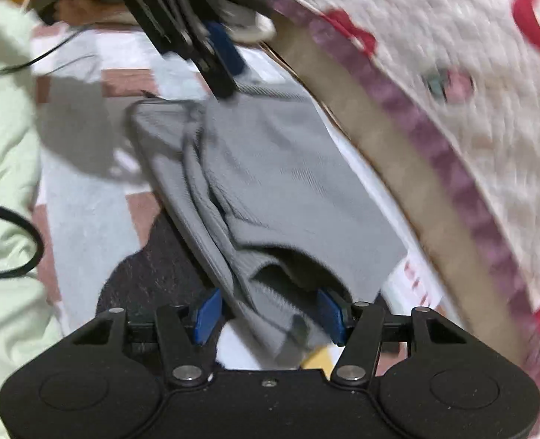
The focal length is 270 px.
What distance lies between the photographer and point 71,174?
0.208 m

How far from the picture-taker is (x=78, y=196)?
201 millimetres

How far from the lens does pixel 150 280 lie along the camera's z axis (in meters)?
0.195

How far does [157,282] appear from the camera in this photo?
19.7 cm

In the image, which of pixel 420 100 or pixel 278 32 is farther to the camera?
pixel 278 32

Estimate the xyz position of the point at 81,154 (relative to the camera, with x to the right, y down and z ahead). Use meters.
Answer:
(-0.186, -0.066, 0.224)

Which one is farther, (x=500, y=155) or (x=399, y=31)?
(x=399, y=31)

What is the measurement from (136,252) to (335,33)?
1.531 feet

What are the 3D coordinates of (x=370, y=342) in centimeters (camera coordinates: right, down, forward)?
(2.8, 3.4, 6.8)

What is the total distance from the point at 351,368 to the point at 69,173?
26.8 centimetres

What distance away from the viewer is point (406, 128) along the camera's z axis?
0.367 m

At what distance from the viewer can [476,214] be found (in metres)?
0.297

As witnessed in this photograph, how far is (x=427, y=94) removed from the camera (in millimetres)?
329

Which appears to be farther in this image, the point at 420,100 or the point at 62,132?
the point at 420,100

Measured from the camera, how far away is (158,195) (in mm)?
241

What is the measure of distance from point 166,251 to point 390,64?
0.419m

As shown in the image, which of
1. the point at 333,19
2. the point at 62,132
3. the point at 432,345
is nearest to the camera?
the point at 432,345

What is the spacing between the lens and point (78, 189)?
0.672 ft

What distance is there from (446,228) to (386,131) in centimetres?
17.7

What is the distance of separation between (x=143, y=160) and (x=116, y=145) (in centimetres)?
3.7

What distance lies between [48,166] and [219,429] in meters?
0.273

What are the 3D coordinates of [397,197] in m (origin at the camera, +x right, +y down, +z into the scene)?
(0.202, -0.036, 0.408)

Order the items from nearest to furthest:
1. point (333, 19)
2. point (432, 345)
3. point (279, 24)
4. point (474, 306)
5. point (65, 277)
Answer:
1. point (432, 345)
2. point (65, 277)
3. point (474, 306)
4. point (333, 19)
5. point (279, 24)
